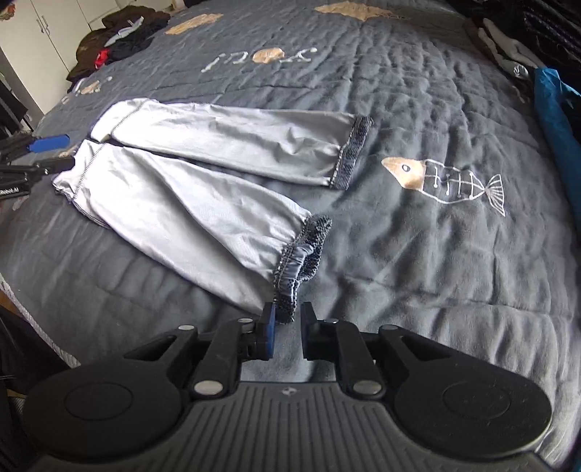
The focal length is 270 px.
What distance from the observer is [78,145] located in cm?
36.7

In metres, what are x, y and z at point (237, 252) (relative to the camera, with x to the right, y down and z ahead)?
(-0.036, 0.005, 0.197)

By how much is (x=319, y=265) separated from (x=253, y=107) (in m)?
0.237

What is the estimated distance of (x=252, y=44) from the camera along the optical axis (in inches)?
17.07

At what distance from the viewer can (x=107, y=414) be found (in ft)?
0.130

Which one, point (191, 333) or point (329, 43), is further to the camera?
point (329, 43)

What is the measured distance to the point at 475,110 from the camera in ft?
0.849

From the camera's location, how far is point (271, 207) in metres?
0.219

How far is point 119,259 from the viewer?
0.224 meters

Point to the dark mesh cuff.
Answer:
[298,265]

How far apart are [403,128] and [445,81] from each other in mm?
160

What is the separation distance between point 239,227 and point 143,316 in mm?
108

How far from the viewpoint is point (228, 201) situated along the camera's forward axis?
0.232 m

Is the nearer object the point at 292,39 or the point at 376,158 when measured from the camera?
the point at 376,158

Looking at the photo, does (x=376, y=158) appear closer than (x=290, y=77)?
Yes

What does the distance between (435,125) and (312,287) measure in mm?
235

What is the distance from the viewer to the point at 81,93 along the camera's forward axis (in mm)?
524

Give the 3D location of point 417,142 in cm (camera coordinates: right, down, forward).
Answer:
(13.8, -10.8, 24.9)
